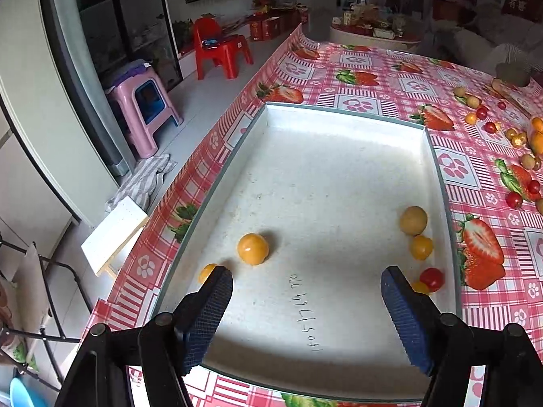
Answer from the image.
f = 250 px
Which is nearer the right edge of the frame, the pink stool seen at (139,84) or the red tomato seen at (432,276)?

The red tomato.

Would a camera move just long enough to touch the red tomato seen at (432,276) be too short to touch the pink stool seen at (139,84)?

Yes.

If a torch held at the camera lights two identical objects, which ends up lit more strongly, the pink stool seen at (139,84) or the red tomato seen at (432,276)?

The red tomato.

Which way, right or left, should the robot turn its wrist to bring the pink stool seen at (139,84) to the middle of the picture?

Left.

If the red tomato seen at (432,276) were moved halfway toward the orange fruit seen at (251,247), would it then be right of the orange fruit seen at (251,247) in the camera's view?

Yes.

